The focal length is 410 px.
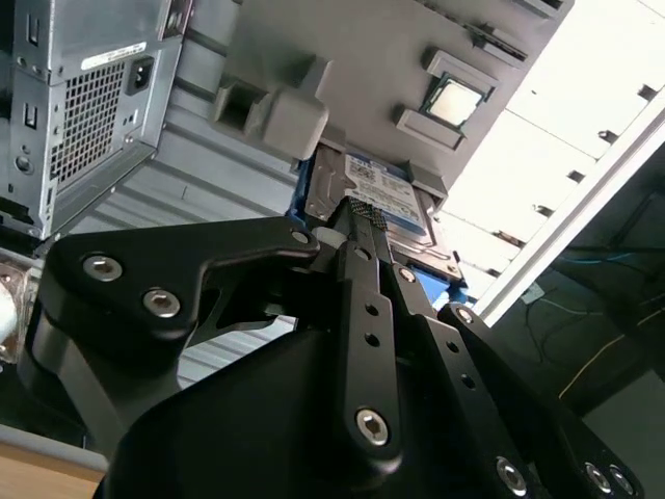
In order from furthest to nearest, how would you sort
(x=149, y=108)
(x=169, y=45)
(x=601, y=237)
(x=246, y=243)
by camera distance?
(x=601, y=237) > (x=149, y=108) > (x=169, y=45) > (x=246, y=243)

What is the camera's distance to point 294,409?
69 mm

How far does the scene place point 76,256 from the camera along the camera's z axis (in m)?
0.072

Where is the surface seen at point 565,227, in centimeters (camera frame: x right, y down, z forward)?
(22.8, -2.0, 39.6)

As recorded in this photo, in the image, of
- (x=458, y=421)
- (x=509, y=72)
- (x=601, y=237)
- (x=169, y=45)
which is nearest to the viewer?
(x=458, y=421)

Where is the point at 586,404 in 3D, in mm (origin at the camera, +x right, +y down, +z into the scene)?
(1093, 672, 1741)

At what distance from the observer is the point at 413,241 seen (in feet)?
0.821

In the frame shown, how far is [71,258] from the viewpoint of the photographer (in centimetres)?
7.1

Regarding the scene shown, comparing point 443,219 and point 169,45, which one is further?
point 443,219

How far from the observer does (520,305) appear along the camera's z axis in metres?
1.477

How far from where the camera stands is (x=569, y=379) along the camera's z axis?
167.1 centimetres

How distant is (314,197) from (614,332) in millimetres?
1698

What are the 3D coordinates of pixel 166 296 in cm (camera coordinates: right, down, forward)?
(-2.9, 0.9, 7.3)

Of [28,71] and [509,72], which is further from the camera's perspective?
[509,72]

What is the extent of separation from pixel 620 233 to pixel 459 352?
1498 millimetres

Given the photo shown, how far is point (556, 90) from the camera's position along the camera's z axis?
1.085ft

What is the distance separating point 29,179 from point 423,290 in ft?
0.651

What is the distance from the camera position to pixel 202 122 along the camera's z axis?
35.6 cm

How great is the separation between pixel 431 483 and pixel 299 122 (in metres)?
0.177

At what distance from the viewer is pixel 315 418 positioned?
69 millimetres

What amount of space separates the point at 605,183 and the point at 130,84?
0.404 metres

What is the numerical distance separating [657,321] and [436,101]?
1.508 metres

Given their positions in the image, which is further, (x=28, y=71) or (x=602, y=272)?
(x=602, y=272)
